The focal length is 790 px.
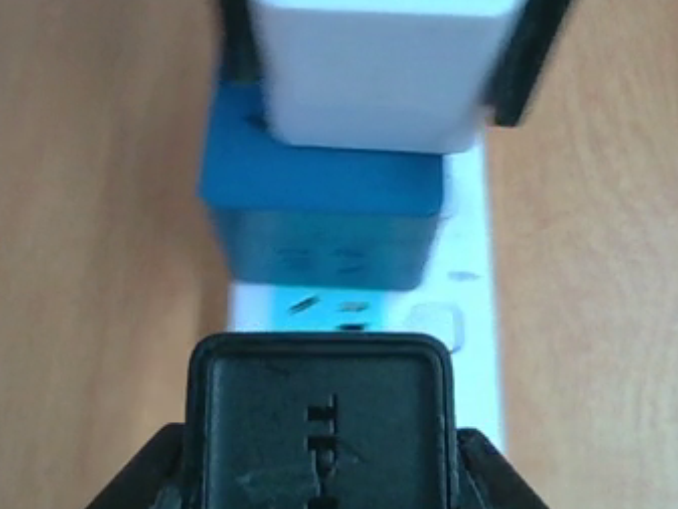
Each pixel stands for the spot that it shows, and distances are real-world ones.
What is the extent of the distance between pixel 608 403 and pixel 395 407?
193 mm

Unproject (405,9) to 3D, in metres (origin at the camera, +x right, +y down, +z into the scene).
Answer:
(0.012, -0.045, 0.141)

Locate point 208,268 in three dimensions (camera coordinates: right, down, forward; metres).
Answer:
(-0.045, 0.005, 0.272)

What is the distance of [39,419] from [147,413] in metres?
0.035

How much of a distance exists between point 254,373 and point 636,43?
0.269 meters

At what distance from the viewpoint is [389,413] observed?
3.32 inches

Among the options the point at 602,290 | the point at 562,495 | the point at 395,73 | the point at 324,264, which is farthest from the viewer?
the point at 602,290

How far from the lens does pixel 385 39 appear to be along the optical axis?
14.7 centimetres

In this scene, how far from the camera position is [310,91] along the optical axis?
16.4cm

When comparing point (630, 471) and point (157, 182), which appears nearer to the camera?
point (630, 471)

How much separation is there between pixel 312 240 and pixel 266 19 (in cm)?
6.8

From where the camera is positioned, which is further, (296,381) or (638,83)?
(638,83)

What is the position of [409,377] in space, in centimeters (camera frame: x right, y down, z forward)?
(0.7, 1.3, 8.5)

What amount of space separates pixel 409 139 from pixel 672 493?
147 mm

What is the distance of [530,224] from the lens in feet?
0.910

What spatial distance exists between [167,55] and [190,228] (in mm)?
74

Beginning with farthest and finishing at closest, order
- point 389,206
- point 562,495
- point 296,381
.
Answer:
point 562,495, point 389,206, point 296,381

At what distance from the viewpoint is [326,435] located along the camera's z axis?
0.275 feet

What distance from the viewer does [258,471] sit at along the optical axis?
8.2 cm

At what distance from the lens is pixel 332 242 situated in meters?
0.200

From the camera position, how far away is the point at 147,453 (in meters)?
0.085

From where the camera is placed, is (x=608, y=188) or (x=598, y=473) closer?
(x=598, y=473)

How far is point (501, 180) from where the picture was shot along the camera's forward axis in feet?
0.929
